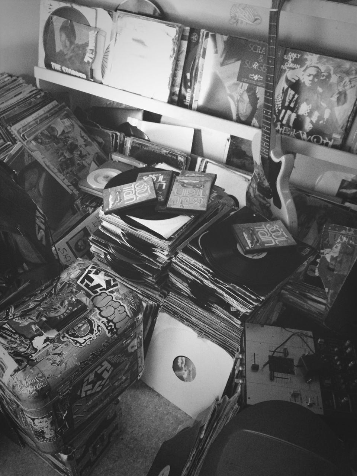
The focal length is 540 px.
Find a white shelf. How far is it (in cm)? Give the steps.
Position in the image: (145, 104)
Opposite edges: (35, 71), (253, 134)
Apparent size = √((253 − 35)² + (134 − 71)²) = 227 px
True size ≈ 84.1 cm
Depth = focal length × true size / apparent size = 540 × 84.1 / 227 = 200.1 cm
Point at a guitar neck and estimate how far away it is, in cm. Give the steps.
Position in the image: (269, 86)
Opposite edges: (266, 159), (282, 2)
Apparent size = √((282 − 266)² + (159 − 2)²) = 158 px
True size ≈ 50.4 cm
Depth = focal length × true size / apparent size = 540 × 50.4 / 158 = 172.3 cm
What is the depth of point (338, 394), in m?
1.512
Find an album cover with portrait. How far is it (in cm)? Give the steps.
Position in the image: (74, 48)
Opposite edges: (49, 27), (101, 71)
Apparent size = √((101 − 49)² + (71 − 27)²) = 68 px
True size ≈ 25.8 cm
Depth = focal length × true size / apparent size = 540 × 25.8 / 68 = 204.9 cm
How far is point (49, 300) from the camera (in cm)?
151.7
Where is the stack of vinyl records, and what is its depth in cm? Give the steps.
Position in the image: (150, 234)
Opposite edges: (95, 254), (233, 201)
Apparent size = √((233 − 95)² + (254 − 201)²) = 148 px
True size ≈ 48.6 cm
Depth = focal length × true size / apparent size = 540 × 48.6 / 148 = 177.3 cm
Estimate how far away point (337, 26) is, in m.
1.698
